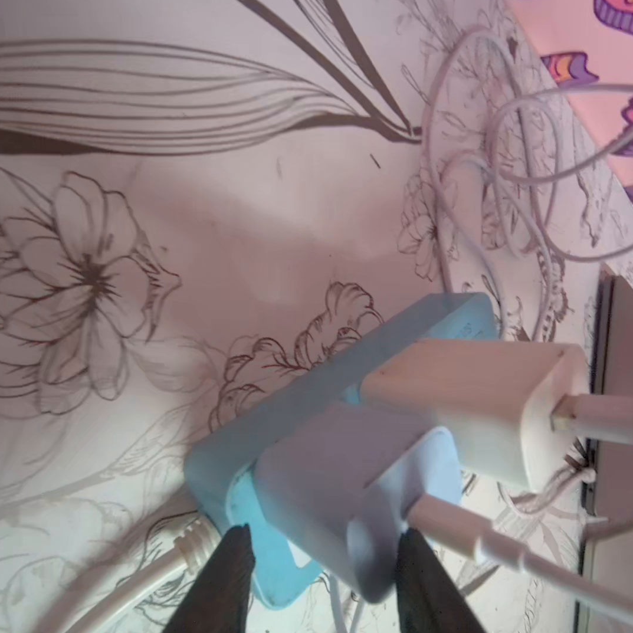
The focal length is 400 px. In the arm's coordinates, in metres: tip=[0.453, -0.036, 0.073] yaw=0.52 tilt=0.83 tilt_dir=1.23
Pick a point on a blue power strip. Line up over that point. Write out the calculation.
Blue power strip: at (223, 457)
Spot straight below the gripper: (325, 551)
Gap right in the image ≈ -0.007 m
Gap up in the image ≈ 0.014 m
Image right, in the arm's axes = (cos(yaw), sin(yaw)) = (cos(0.52), sin(0.52)) = (0.868, 0.497)
Image up, in the arm's axes = (-sin(yaw), cos(yaw)) = (-0.497, 0.868)
Move = gap right · image right + gap up · image up = -0.007 · (0.868, 0.497) + 0.014 · (-0.497, 0.868) = (-0.013, 0.009) m
Target = tip + move = (0.453, -0.036) + (-0.013, 0.009) = (0.440, -0.027) m
Length of the move = √((-0.013)² + 0.009²) = 0.016 m
Lined up to begin with (within 0.02 m)? 0.016 < 0.02, so yes
